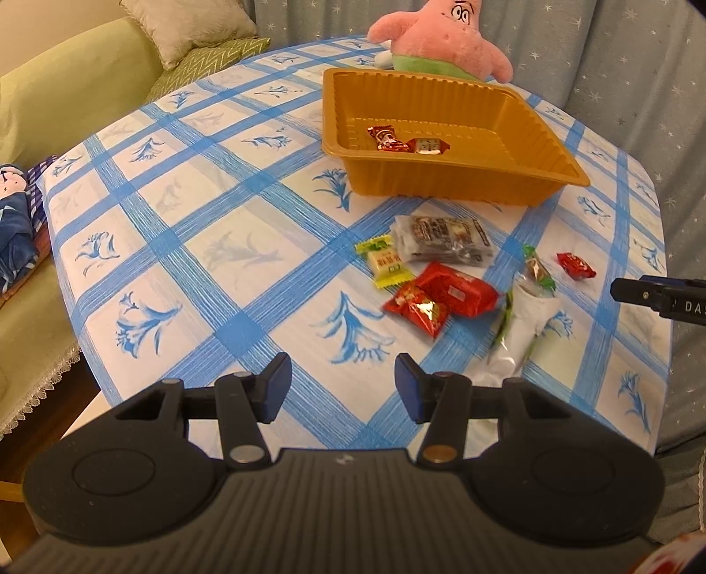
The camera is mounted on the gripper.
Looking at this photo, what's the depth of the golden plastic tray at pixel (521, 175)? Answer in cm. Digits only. 25.6
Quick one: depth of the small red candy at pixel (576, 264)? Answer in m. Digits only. 0.259
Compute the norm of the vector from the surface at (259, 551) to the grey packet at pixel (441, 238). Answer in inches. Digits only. 9.8
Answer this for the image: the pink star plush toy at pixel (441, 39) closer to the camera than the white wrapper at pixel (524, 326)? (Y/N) N
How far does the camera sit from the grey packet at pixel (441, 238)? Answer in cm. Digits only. 25.5
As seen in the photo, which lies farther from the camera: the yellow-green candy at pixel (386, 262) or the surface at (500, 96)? surface at (500, 96)
